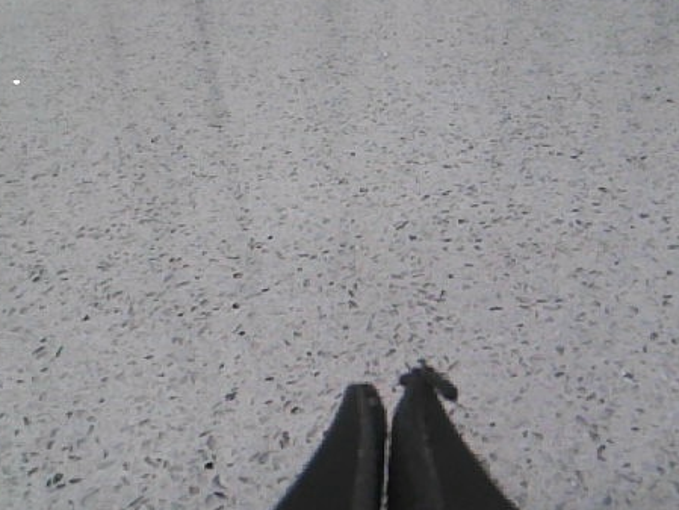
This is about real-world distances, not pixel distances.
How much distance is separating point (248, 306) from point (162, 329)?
0.92 inches

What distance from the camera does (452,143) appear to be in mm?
272

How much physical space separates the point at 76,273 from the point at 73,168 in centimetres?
6.9

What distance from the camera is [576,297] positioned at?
19.7cm

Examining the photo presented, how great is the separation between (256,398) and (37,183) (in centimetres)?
14.4

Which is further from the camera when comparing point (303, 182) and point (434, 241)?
point (303, 182)

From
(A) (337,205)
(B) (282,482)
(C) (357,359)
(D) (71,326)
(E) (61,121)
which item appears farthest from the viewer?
(E) (61,121)

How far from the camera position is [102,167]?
283 mm

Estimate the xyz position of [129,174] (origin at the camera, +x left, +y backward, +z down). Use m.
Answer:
(0.076, -0.276, -0.029)

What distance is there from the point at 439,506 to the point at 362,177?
187 millimetres

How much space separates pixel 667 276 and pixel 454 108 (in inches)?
4.85

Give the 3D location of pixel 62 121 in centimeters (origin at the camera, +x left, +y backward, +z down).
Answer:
(11.5, -32.0, -5.6)

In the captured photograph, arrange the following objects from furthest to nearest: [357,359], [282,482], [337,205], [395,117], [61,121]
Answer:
1. [61,121]
2. [395,117]
3. [337,205]
4. [357,359]
5. [282,482]

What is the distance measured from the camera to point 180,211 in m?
0.252

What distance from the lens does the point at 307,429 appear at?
6.80 inches

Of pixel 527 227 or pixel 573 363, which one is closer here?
pixel 573 363

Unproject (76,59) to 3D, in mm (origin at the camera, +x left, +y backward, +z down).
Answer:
(130, -378, -97)

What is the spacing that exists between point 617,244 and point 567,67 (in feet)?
0.431

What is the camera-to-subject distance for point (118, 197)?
0.867ft

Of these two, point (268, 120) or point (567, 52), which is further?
point (567, 52)

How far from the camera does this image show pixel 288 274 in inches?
8.61

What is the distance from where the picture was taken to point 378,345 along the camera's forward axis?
0.626ft

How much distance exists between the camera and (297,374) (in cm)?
18.6
